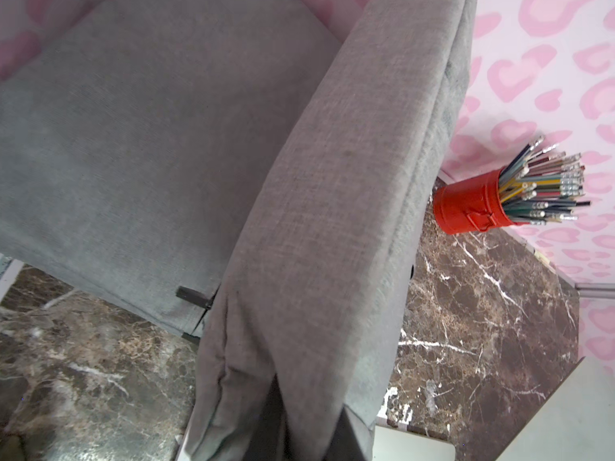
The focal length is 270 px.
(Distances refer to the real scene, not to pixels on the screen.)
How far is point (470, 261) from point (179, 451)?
1.856 ft

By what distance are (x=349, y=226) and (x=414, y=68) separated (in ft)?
0.261

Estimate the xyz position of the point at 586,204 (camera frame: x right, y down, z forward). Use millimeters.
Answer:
(397, -35, 391)

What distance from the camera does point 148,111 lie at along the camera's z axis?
0.256 meters

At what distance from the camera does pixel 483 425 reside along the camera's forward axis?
1.708 ft

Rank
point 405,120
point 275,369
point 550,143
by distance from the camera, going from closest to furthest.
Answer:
point 275,369 < point 405,120 < point 550,143

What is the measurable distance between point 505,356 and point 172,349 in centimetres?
64.6

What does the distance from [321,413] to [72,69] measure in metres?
0.324

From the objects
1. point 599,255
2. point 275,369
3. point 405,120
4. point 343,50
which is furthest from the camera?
point 599,255

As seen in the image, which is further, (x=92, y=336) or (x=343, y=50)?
(x=92, y=336)

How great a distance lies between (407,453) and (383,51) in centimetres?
50.4

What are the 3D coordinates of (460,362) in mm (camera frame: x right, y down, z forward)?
(286, 231, 511)

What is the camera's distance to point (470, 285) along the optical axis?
0.552 metres

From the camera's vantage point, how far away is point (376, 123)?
104 mm

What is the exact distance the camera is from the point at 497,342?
57.2 centimetres

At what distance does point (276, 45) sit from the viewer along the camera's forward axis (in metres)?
0.327

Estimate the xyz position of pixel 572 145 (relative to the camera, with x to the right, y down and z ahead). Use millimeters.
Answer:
(423, -127, 438)

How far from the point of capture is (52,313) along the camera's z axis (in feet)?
0.828

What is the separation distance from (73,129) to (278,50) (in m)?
0.229

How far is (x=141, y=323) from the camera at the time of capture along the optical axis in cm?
28.3

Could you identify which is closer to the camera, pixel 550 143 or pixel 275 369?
pixel 275 369

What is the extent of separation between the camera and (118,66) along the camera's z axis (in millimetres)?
250

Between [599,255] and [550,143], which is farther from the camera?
[599,255]
